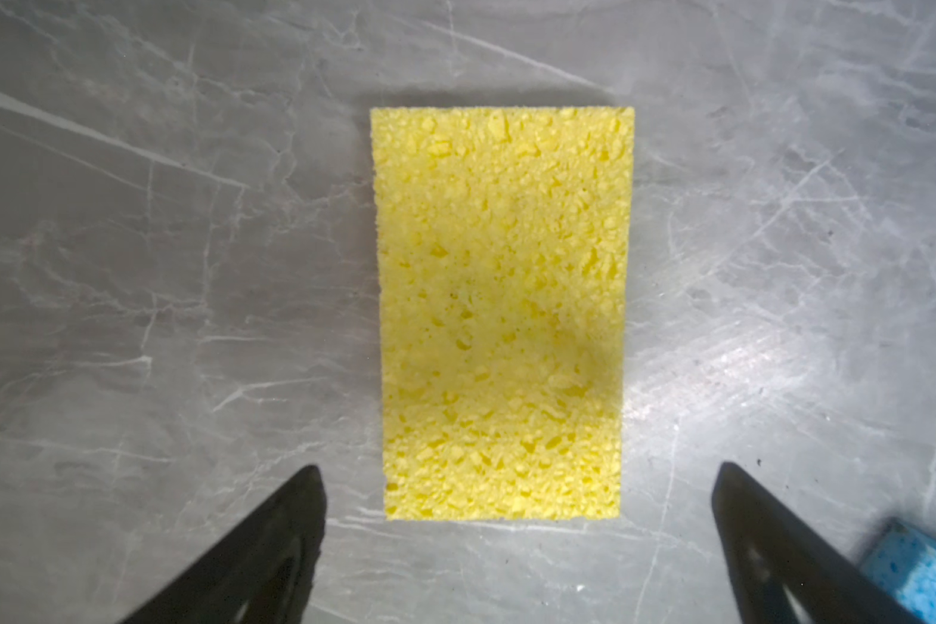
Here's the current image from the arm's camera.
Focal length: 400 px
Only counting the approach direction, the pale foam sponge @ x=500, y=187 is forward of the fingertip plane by 5 centimeters.
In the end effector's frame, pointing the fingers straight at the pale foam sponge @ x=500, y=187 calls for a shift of 1 centimeter left and 5 centimeters up.
